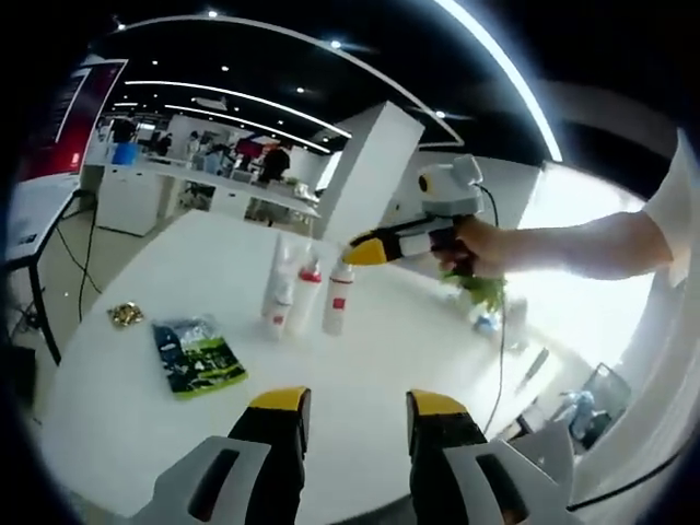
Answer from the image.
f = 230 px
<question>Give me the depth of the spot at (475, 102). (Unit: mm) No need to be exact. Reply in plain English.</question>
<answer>The distance from the camera to the spot at (475, 102) is 1753 mm.</answer>
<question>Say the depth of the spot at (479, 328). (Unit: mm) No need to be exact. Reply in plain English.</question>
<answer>In this image, the depth of the spot at (479, 328) is roughly 973 mm.</answer>
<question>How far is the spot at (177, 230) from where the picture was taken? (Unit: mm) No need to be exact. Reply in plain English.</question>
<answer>The depth of the spot at (177, 230) is 584 mm.</answer>
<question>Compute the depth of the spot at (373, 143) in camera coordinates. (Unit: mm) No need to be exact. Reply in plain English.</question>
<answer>The distance from the camera to the spot at (373, 143) comes out to 2457 mm.</answer>
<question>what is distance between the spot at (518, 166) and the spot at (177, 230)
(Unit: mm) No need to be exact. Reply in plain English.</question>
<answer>The actual distance between the spot at (518, 166) and the spot at (177, 230) is close to 3226 mm.</answer>
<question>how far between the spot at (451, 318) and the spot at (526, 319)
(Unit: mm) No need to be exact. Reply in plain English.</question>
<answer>As the crow flies, the spot at (451, 318) to the spot at (526, 319) is 393 mm.</answer>
